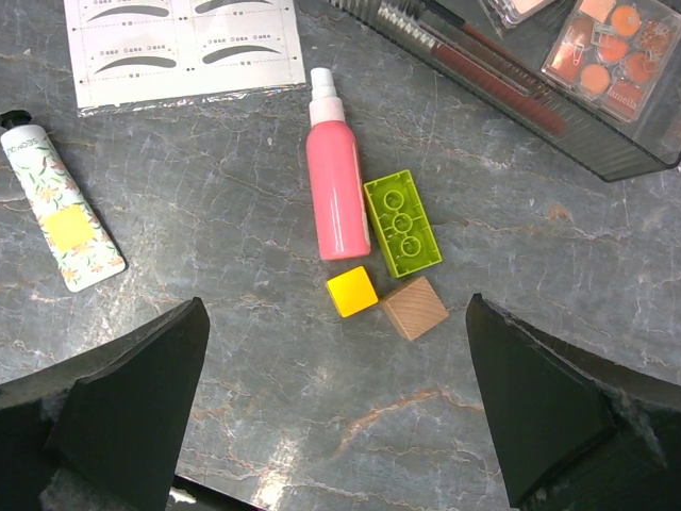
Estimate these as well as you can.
In this picture, how far from the camera is the pink bottle at <336, 186>? Reply in plain English.

Its depth is about 28.5 cm.

The cream tube at <63, 218> to the pink bottle at <336, 186>, how far? Reply in plain English.

Estimated: 17.1 cm.

What depth does the camera see the cream tube at <63, 218> at? Reply in plain English.

Roughly 28.4 cm from the viewpoint.

What is the depth value of the eyeshadow palette at <616, 48>? Reply in plain English.

Maybe 27.8 cm.

Looking at this photo, would you say the point at <2, 75> is nearer to the camera than the point at <545, 392>? Yes or no?

No.

So how far away from us is the point at <280, 29> in this picture? Reply in plain English.

Estimated at 32.0 cm.

At what distance from the camera does the white lash card at <185, 48> appear? Reply in plain English.

About 31.2 cm from the camera.

Depth to the point at <6, 362>, please. Reply in plain English.

Looks like 28.7 cm.

